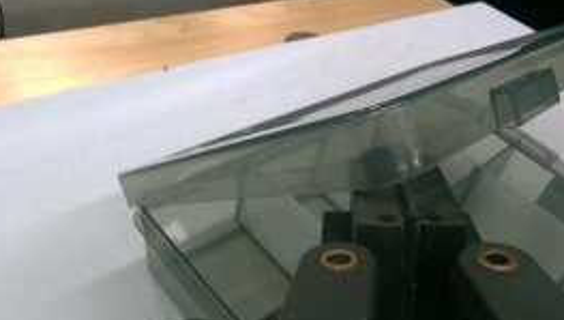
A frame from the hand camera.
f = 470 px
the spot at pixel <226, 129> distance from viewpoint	277 millimeters
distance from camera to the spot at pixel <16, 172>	231 millimeters
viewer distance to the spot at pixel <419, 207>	80 millimeters
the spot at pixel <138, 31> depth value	386 millimeters
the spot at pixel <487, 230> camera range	214 millimeters
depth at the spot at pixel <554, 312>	56 millimeters
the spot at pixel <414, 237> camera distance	76 millimeters
